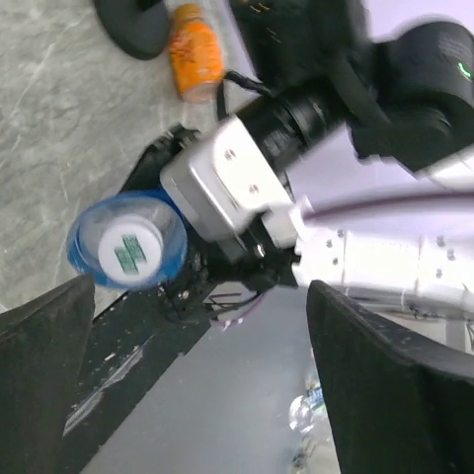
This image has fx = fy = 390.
- Would an on-camera flash light the bottle at <194, 44> more strongly than the white cap at <130, 246>?
- No
- If the photo is trimmed a little at a time from the bottom, which of the bottle at <194, 44> or the white cap at <130, 246> gets cut off first?
- The white cap
- Which side edge, right or left, could the white cap at <130, 246> reach with the shorter sideways trip?
- Left
